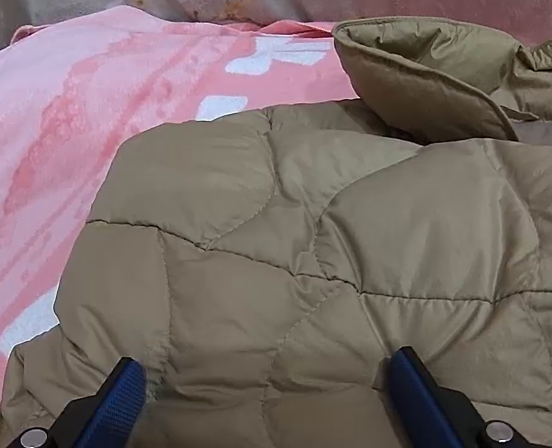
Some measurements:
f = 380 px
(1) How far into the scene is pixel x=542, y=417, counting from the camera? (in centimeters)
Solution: 8.0
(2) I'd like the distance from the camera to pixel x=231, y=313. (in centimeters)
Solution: 12.0
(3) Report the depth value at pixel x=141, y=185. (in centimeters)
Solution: 16.0
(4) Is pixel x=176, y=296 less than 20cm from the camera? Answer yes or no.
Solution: Yes.
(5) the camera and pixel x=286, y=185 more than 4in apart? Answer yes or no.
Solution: Yes.
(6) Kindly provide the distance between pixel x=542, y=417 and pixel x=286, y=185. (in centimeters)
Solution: 12.7
